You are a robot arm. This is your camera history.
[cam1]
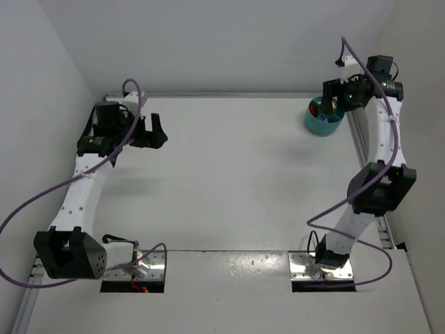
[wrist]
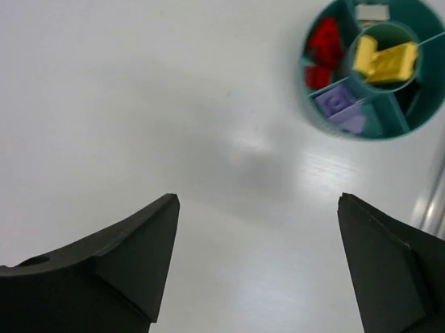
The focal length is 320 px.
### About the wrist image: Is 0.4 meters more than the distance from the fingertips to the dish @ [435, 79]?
Yes.

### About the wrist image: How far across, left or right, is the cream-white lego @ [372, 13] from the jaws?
Right 0.115 meters.

